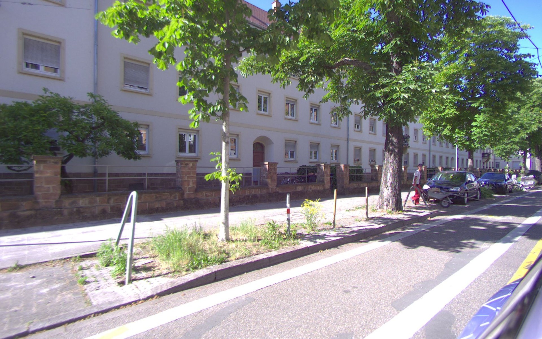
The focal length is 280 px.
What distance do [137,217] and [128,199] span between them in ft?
1.97

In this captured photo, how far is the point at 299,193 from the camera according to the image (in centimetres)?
1241

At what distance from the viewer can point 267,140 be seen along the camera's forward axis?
19.5m

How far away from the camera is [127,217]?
7602 mm

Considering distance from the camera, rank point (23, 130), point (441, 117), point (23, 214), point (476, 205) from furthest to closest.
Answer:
point (441, 117), point (476, 205), point (23, 130), point (23, 214)

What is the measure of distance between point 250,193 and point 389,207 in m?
4.87

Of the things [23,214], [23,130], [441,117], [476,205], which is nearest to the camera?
[23,214]

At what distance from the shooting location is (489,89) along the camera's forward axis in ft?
55.3

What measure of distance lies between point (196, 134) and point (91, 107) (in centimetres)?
697

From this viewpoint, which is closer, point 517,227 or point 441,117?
point 517,227

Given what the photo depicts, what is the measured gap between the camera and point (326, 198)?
1267 cm

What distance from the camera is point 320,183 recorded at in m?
13.3

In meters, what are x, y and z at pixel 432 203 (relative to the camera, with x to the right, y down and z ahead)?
(7.15, 1.56, 12.12)

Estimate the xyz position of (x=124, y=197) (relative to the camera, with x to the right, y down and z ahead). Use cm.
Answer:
(-400, 85, 781)

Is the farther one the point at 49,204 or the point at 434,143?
the point at 434,143

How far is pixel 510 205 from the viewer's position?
12.0 meters

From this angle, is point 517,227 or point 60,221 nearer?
point 60,221

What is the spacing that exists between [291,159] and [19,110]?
50.6 feet

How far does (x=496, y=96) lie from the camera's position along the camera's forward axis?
55.2ft

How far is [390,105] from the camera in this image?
852 cm

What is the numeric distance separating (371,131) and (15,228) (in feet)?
89.7

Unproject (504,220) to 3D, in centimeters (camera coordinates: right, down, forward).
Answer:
(706, 155, 836)

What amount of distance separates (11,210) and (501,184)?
24.7m
